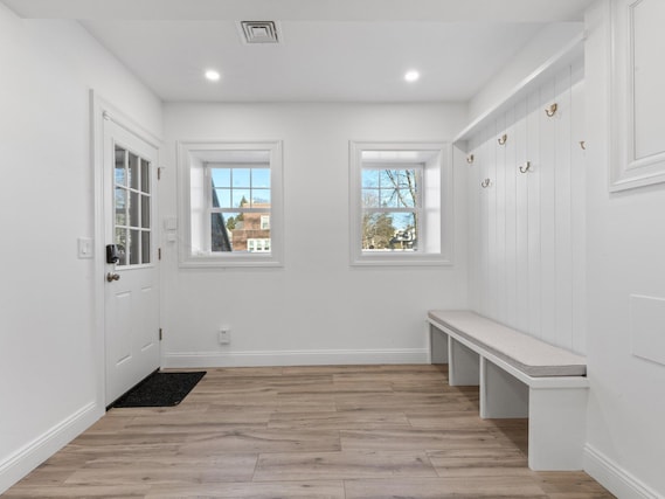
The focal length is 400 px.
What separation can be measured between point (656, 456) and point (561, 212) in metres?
1.26

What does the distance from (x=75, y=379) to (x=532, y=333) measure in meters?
2.84

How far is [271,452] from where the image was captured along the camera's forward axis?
2.13m

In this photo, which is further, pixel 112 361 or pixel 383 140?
pixel 383 140

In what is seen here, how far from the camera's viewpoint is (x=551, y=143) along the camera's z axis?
2389mm

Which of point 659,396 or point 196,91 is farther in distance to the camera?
point 196,91

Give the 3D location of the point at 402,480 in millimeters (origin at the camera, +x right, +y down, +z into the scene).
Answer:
(328, 1083, 1868)

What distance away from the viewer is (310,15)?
195 cm

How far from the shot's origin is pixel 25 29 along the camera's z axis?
196 cm

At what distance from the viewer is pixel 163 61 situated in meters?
2.88

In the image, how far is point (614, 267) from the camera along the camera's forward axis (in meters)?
1.77

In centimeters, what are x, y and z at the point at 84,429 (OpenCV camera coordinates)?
(-150, 109, 239)

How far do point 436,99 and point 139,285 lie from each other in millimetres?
3049

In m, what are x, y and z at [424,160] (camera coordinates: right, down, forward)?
(0.92, -0.89, 3.99)

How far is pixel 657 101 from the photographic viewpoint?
5.05 feet

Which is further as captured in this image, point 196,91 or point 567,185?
point 196,91

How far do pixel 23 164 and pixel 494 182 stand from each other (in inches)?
120

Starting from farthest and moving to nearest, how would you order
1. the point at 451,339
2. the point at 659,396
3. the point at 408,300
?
the point at 408,300, the point at 451,339, the point at 659,396

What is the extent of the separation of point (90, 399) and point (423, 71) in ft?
10.7

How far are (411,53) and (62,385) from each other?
9.93 ft

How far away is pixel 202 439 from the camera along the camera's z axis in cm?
228

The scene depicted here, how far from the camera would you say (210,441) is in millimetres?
2263

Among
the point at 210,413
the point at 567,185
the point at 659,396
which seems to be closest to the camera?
the point at 659,396
